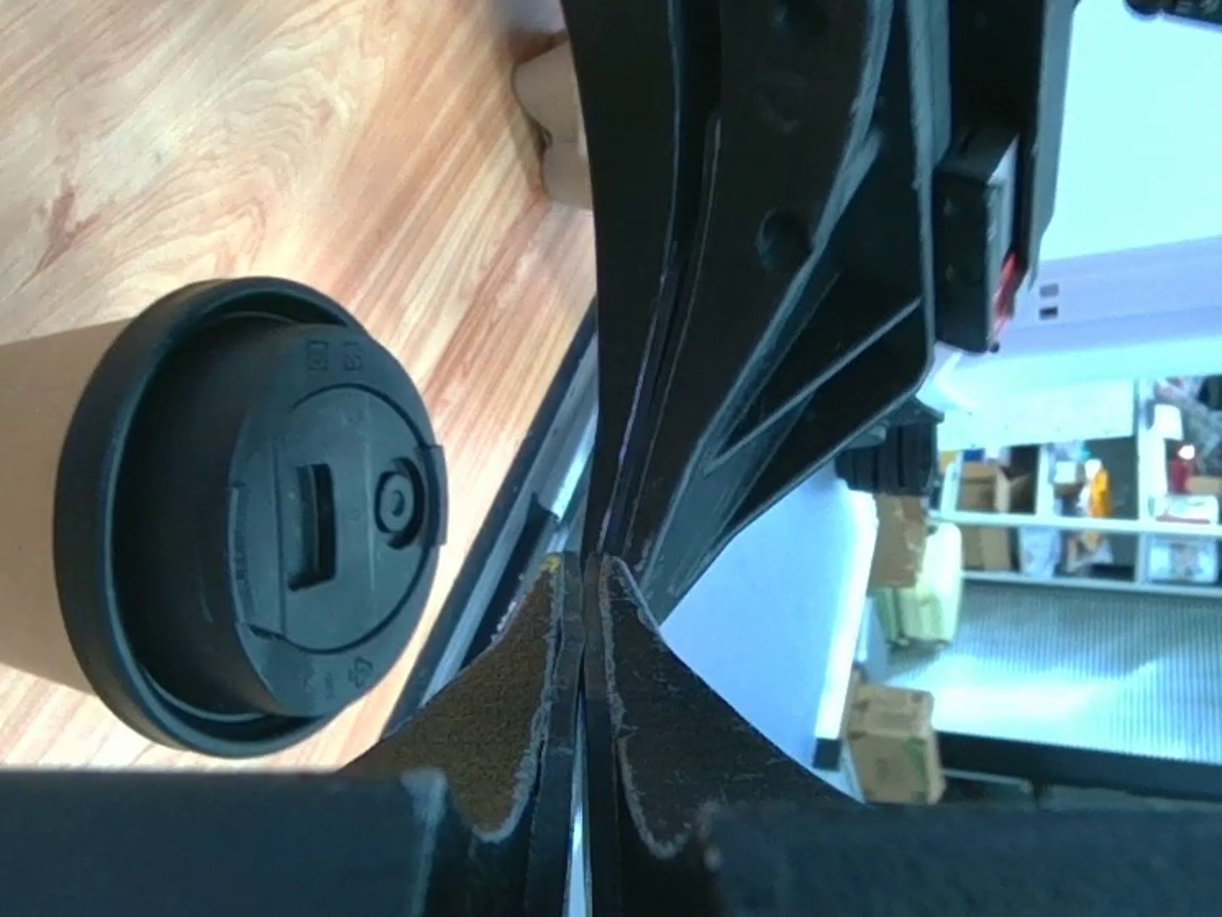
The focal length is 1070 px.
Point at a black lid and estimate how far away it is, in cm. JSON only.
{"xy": [255, 484], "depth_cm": 17.1}
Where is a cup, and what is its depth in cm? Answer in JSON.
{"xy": [138, 492], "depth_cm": 16.7}
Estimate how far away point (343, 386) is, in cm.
19.3
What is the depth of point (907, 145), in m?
0.155
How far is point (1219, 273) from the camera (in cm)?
42.3
